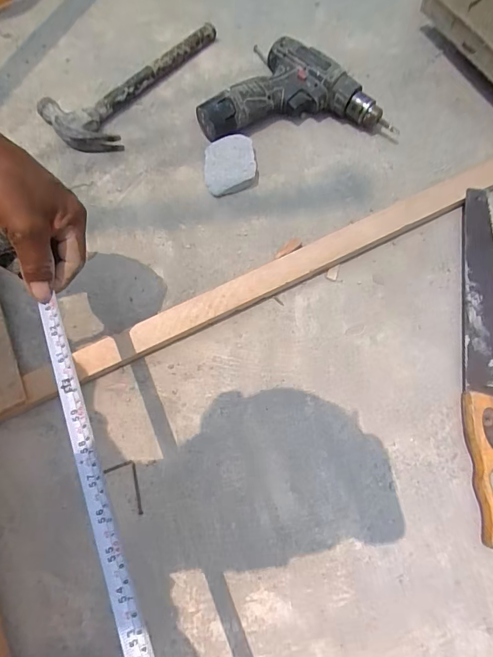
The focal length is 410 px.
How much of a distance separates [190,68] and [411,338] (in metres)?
0.502

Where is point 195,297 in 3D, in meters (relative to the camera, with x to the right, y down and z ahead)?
(-0.060, -0.037, 0.483)

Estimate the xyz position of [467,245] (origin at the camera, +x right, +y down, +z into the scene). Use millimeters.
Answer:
(272, -102, 511)

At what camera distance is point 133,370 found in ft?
1.559

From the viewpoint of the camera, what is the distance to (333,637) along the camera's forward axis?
38.7 centimetres

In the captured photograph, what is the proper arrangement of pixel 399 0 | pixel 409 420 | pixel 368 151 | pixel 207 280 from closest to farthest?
pixel 409 420, pixel 207 280, pixel 368 151, pixel 399 0

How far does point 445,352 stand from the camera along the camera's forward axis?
0.475 metres

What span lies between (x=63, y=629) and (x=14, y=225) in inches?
14.56

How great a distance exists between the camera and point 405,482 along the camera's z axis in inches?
17.10

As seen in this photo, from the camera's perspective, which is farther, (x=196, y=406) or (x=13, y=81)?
(x=13, y=81)

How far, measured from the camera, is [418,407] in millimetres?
459

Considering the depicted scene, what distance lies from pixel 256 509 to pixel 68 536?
19.5cm

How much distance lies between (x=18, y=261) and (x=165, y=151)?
1.074 feet

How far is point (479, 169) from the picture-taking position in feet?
1.792

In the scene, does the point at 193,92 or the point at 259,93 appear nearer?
the point at 259,93

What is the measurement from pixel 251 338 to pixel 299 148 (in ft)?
0.925

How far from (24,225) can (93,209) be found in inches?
9.86

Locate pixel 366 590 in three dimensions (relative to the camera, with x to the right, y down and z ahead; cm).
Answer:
(11.6, 25.4, 40.1)

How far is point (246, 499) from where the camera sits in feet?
1.409

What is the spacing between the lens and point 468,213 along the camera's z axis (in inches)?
20.68

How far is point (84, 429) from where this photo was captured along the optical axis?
0.310 metres

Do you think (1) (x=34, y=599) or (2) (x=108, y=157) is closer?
(1) (x=34, y=599)

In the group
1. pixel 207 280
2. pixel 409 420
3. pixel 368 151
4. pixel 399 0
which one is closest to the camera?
pixel 409 420
